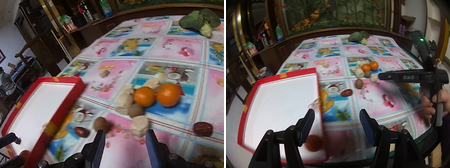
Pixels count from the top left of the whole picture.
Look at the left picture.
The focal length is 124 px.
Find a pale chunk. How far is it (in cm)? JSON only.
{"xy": [139, 125], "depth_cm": 15.4}
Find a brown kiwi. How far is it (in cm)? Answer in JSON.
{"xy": [101, 124], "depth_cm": 17.1}
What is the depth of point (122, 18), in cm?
118.3
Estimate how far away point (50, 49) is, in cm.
286.0
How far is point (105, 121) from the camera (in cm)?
17.4
